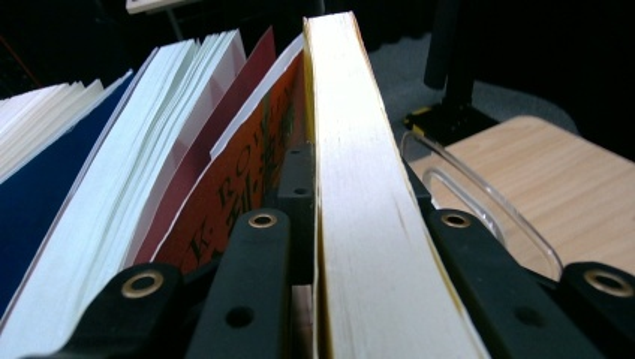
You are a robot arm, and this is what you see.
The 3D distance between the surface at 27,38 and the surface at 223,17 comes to 0.84 meters.
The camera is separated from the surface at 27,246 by 0.10 meters.
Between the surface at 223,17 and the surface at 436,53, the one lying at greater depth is the surface at 223,17.
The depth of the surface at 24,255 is 0.10 meters.
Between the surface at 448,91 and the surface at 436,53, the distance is 0.18 meters.
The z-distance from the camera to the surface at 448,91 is 1.40 meters.
